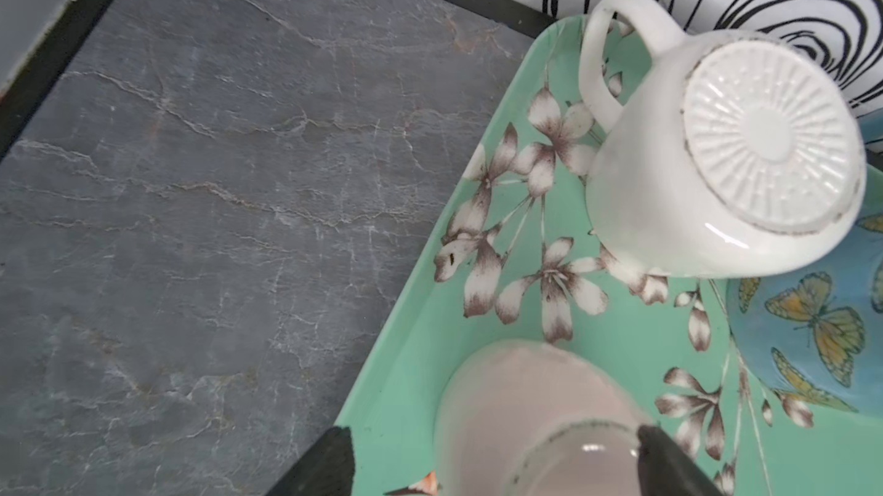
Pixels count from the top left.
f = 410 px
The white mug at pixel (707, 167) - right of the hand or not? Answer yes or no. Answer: yes
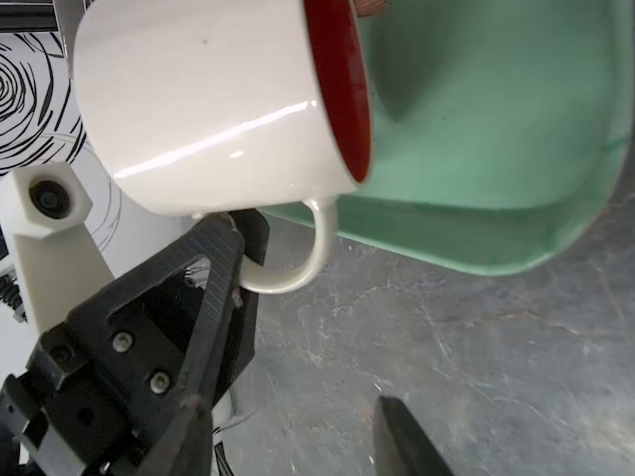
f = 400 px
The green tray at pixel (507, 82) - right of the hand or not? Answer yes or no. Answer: yes
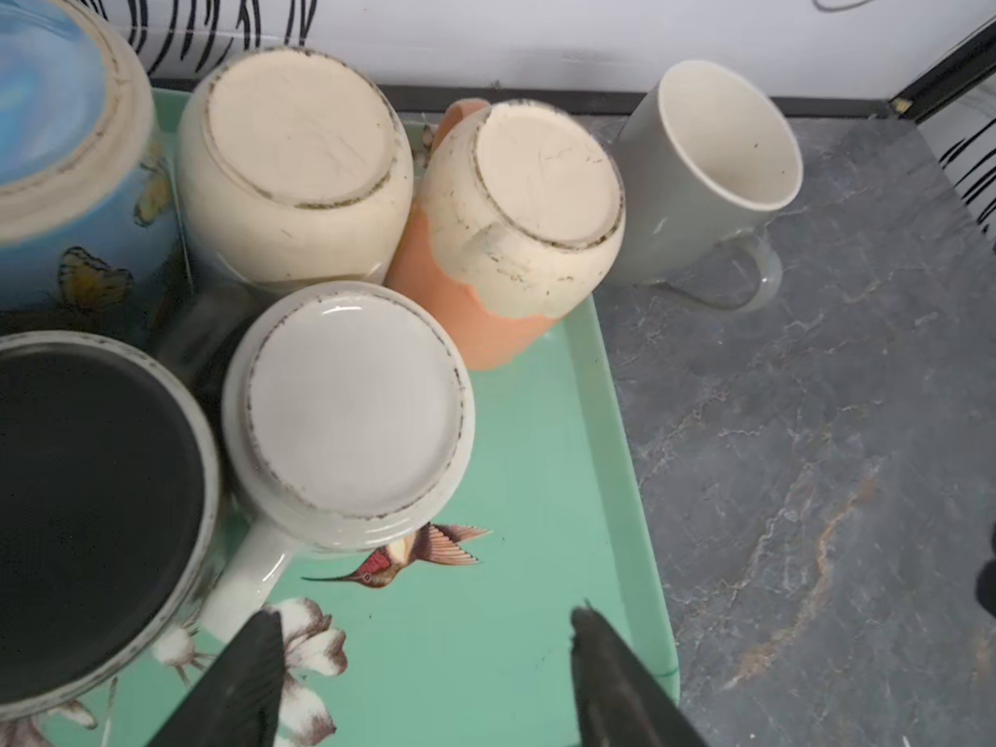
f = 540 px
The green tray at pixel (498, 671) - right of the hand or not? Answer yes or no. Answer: yes
